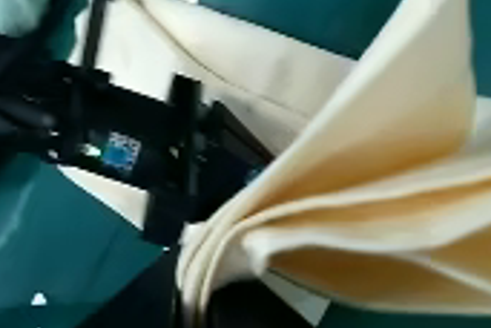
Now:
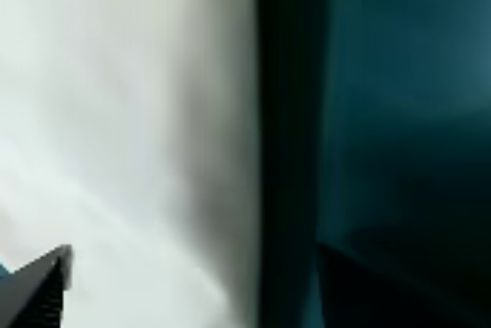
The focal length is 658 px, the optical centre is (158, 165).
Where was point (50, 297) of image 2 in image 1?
on the gripper
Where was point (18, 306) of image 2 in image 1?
on the gripper
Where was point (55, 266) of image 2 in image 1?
on the gripper
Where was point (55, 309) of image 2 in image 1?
on the gripper
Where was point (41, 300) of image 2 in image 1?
on the gripper
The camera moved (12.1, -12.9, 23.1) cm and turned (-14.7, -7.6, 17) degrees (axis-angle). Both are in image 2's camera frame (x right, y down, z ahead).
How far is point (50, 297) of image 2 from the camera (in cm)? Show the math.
Same point in image 1: it moves with the camera, so can't triangulate
Depth by eye ~ 14.4 cm
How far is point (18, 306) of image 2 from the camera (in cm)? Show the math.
Same point in image 1: it moves with the camera, so can't triangulate
Depth by eye ~ 12.6 cm
